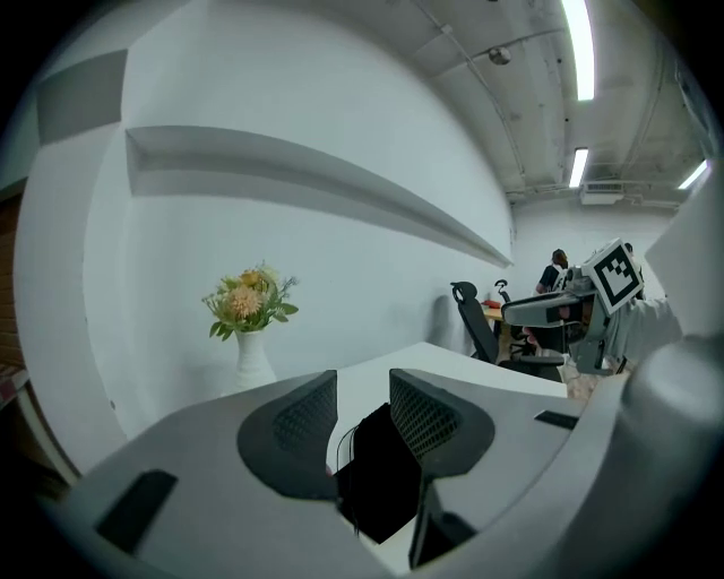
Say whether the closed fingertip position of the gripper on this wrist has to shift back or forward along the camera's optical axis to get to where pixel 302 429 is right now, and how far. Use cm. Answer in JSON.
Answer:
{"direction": "back", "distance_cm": 4.3}

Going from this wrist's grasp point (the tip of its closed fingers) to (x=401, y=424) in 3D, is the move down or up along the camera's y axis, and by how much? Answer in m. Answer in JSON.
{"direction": "down", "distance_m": 0.028}

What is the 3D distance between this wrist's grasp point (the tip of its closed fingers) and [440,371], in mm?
517

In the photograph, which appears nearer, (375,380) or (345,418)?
(345,418)

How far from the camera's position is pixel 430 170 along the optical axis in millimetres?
859

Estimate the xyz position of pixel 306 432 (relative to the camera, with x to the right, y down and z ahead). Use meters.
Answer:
(-0.029, 0.074, 0.069)

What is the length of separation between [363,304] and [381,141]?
2.469ft

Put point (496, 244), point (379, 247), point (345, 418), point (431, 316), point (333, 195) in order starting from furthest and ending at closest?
point (496, 244), point (431, 316), point (379, 247), point (333, 195), point (345, 418)

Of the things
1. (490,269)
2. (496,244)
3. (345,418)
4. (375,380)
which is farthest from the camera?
(490,269)

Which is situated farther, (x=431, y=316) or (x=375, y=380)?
(x=431, y=316)

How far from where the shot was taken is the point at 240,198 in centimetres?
45.8

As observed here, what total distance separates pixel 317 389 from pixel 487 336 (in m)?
1.311

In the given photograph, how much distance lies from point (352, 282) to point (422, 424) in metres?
0.700

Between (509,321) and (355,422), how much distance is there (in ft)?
1.145

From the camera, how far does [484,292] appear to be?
2.076 m

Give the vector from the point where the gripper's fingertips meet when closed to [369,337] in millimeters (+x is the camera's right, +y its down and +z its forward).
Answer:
(21, 201, 732)

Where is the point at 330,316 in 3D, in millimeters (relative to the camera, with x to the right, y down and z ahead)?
(-138, 121, 703)

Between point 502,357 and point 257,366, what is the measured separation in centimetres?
293.1

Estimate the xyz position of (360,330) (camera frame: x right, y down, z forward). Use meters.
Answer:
(-0.016, 0.209, 0.803)

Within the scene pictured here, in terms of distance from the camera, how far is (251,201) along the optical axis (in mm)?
483

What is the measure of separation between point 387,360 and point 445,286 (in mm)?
936

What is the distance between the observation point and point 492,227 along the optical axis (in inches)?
71.22

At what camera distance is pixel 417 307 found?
1.081m

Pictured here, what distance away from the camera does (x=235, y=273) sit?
1.565ft

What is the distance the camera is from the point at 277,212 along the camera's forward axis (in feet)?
1.776

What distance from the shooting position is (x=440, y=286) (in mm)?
1251

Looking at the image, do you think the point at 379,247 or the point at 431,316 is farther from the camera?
the point at 431,316
